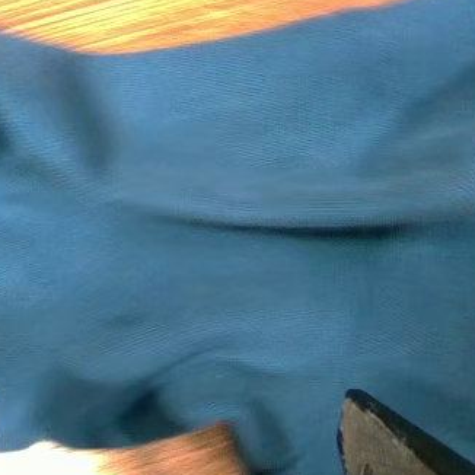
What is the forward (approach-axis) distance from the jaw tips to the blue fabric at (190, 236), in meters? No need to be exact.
around 0.07 m
